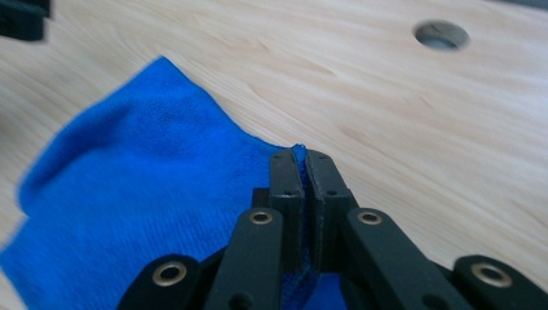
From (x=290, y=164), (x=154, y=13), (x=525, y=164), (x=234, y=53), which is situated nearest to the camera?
(x=290, y=164)

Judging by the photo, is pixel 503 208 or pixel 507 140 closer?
pixel 503 208

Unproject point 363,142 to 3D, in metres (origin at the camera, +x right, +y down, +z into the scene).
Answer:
(0.067, -0.009, 0.208)

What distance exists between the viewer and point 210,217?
0.493ft

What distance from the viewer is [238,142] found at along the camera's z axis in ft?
0.627

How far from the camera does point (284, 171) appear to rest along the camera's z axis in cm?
9.0

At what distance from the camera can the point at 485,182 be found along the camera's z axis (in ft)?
0.600

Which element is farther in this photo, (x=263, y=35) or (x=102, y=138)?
(x=263, y=35)

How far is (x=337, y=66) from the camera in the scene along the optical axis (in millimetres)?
257

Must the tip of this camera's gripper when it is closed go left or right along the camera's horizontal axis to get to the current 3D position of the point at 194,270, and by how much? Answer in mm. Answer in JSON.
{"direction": "left", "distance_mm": 25}

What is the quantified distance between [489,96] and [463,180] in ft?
0.293

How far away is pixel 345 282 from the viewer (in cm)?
7.1

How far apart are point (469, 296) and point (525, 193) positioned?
0.574 feet

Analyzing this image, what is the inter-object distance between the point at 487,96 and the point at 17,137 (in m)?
0.393

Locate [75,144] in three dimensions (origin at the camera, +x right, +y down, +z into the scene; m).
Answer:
(-0.144, -0.008, 0.203)

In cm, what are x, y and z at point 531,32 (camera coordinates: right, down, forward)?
(24.4, -11.5, 26.4)

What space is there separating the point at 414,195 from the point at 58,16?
17.61 inches

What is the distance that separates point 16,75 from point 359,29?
14.06 inches

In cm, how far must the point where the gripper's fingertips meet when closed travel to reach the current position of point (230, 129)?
10.0

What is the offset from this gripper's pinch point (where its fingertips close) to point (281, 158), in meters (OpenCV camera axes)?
(-0.006, -0.005, -0.013)

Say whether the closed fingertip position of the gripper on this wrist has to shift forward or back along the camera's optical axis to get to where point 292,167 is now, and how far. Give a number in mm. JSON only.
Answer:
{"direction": "back", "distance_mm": 20}

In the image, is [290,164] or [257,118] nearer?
[290,164]

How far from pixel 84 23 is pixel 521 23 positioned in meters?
0.475

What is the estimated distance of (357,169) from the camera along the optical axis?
0.641 ft

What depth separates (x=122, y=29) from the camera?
1.056 feet

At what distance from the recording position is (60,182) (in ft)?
0.634

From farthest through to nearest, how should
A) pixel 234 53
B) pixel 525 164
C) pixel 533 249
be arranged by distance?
pixel 234 53
pixel 525 164
pixel 533 249
